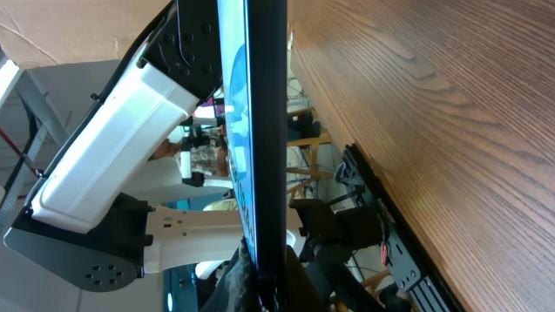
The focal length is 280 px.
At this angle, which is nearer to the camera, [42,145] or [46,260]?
[46,260]

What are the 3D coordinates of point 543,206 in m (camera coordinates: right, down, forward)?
(0.224, 0.042, 0.239)

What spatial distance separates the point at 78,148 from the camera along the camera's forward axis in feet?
0.765

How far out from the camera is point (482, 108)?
27.8 centimetres

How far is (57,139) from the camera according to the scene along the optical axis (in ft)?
11.016

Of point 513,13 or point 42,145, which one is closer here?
point 513,13

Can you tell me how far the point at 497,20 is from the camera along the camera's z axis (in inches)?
9.88

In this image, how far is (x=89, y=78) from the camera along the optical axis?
3.497m

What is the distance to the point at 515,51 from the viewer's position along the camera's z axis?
242mm

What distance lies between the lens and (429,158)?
35.6cm

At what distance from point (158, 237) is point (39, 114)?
3945mm

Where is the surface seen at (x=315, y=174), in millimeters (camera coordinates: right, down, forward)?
(352, 171, 2602)

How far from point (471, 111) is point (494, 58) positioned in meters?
0.053

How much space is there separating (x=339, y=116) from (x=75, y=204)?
465 millimetres

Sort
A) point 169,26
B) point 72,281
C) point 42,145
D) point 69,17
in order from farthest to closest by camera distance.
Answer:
point 42,145 > point 69,17 > point 72,281 > point 169,26

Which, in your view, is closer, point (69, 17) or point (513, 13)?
point (513, 13)

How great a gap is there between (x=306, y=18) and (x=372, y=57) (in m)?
0.302

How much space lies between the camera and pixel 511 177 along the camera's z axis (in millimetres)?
260

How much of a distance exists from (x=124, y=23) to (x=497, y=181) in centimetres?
74.2

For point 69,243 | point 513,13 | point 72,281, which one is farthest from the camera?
point 72,281

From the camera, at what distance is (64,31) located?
0.610 meters

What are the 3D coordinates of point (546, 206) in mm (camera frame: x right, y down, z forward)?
(225, 43, 236)

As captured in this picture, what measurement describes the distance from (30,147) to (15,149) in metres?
0.137
